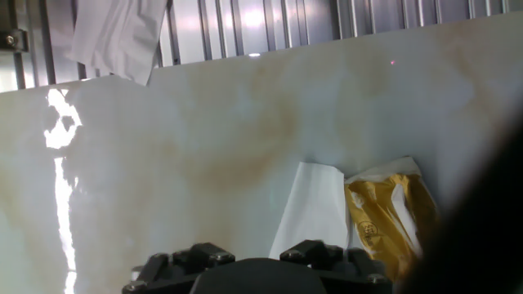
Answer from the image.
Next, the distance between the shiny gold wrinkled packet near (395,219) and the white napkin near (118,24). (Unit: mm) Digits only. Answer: 390
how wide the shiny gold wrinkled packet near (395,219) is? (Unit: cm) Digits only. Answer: 9.1
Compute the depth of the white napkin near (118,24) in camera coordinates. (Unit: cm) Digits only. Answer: 44.7
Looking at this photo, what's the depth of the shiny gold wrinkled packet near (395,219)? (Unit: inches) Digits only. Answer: 15.5
